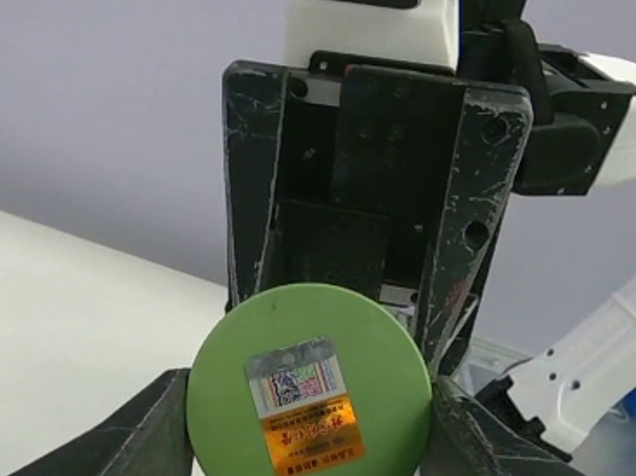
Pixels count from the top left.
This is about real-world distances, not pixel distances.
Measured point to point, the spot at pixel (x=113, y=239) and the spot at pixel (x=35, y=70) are 21.2 centimetres apart.
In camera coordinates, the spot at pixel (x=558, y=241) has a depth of 82.3 centimetres.
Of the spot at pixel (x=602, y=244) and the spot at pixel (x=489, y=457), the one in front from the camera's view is the spot at pixel (x=489, y=457).
